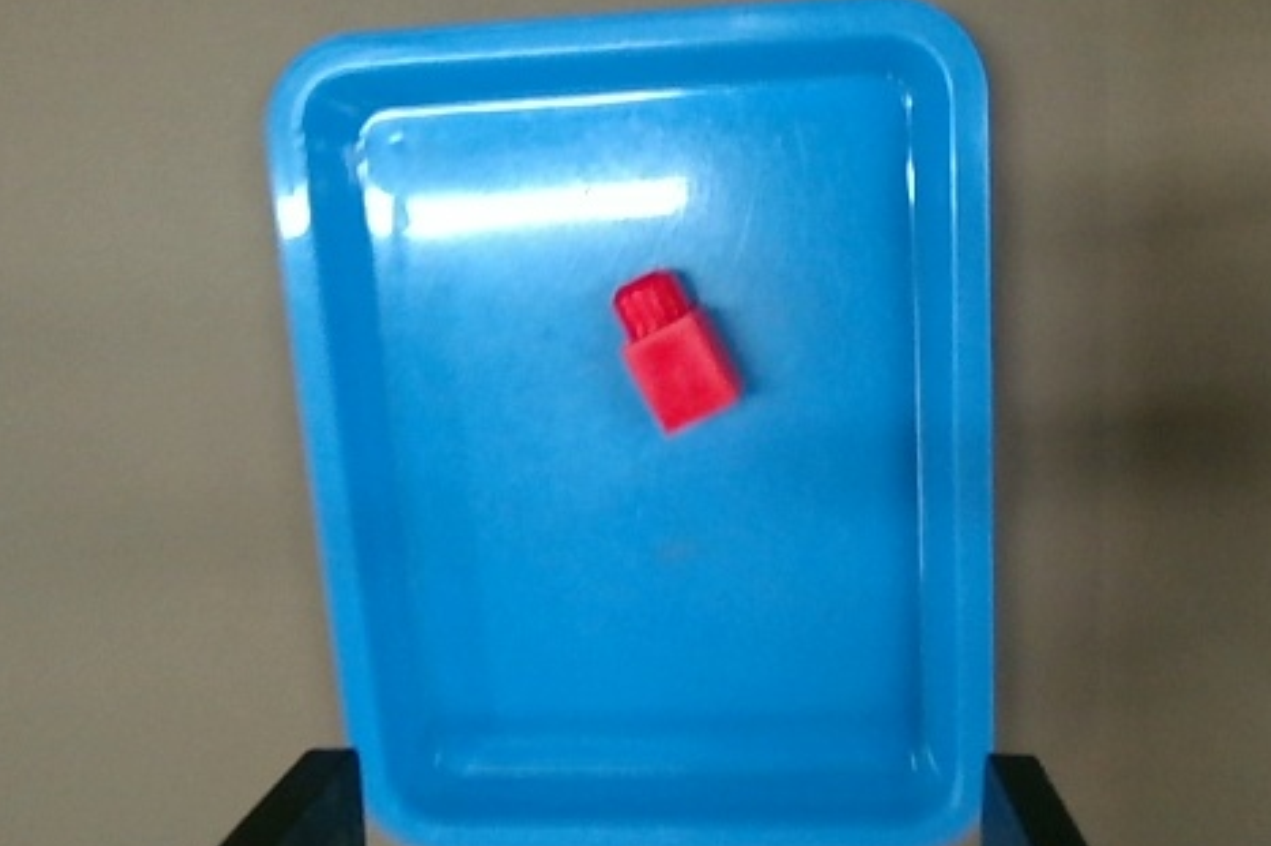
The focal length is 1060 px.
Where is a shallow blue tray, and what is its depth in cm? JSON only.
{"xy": [624, 637], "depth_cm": 44.9}
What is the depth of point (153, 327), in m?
0.436
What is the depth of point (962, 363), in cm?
38.8
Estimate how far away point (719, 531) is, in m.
0.437
